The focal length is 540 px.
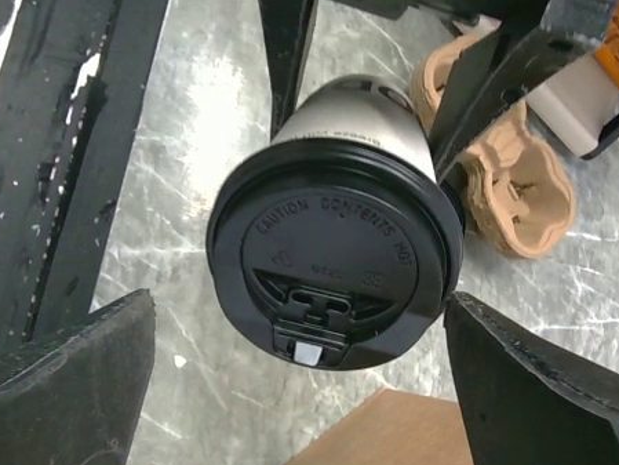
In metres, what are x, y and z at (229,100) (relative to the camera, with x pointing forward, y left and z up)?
(0.463, 0.068, 0.112)

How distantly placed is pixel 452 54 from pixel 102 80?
0.994ft

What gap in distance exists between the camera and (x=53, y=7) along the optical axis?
1.345 feet

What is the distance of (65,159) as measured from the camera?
40.4cm

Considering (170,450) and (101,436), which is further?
(170,450)

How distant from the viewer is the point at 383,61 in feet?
1.753

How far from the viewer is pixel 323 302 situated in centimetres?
18.7

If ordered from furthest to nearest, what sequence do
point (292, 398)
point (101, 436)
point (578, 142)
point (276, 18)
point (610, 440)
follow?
1. point (578, 142)
2. point (292, 398)
3. point (276, 18)
4. point (101, 436)
5. point (610, 440)

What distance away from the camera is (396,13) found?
23.5cm

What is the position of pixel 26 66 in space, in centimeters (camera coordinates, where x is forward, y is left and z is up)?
(39.8, 20.6, 12.1)

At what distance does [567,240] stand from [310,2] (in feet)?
1.728

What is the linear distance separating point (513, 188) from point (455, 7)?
38.7 cm

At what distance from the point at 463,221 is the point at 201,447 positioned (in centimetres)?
31.5

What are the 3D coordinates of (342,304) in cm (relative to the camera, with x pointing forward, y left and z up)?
(18.5, -1.1, -2.5)

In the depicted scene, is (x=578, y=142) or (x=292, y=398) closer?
(x=292, y=398)

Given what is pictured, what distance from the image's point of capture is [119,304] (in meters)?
0.134

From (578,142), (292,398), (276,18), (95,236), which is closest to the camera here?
(276,18)

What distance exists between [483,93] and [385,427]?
0.954ft

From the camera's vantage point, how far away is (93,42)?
421 millimetres

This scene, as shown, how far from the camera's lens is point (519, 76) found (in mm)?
191

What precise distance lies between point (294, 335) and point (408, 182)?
0.223 ft

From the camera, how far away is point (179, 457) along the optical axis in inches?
16.28

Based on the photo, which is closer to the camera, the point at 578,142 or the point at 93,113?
the point at 93,113
